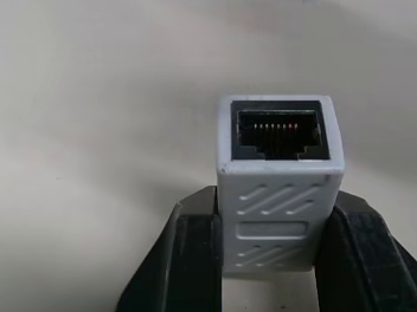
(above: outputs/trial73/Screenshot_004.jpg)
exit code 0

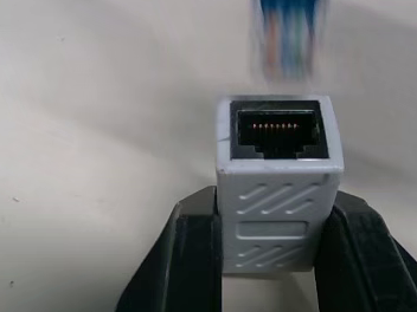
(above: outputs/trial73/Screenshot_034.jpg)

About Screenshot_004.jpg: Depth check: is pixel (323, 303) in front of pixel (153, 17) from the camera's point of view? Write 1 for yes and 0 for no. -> 1
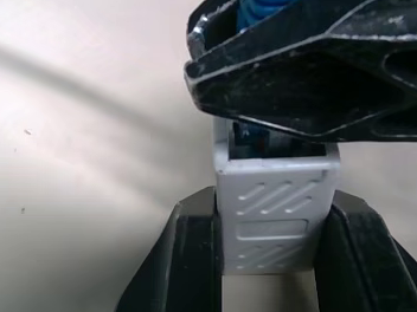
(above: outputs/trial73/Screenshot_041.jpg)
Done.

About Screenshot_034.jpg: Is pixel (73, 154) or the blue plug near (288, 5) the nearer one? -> the blue plug near (288, 5)
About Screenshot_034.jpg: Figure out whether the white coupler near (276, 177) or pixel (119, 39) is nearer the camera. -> the white coupler near (276, 177)
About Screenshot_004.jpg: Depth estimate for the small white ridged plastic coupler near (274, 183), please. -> 7.6 cm
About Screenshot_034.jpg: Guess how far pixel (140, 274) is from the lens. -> 7.2 cm
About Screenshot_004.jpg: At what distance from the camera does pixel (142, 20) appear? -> 18.1 cm
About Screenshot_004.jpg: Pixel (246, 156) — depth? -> 7.9 cm
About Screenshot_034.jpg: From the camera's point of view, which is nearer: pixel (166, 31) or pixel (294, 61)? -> pixel (294, 61)
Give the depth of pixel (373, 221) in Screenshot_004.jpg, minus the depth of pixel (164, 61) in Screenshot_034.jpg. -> -8.3 cm
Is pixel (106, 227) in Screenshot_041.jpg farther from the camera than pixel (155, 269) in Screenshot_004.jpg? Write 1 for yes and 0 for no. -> 1
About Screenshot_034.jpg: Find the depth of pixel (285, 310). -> 9.3 cm
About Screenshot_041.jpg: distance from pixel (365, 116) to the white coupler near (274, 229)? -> 2.8 cm
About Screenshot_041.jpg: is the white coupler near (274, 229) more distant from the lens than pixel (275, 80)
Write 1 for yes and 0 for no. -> 1
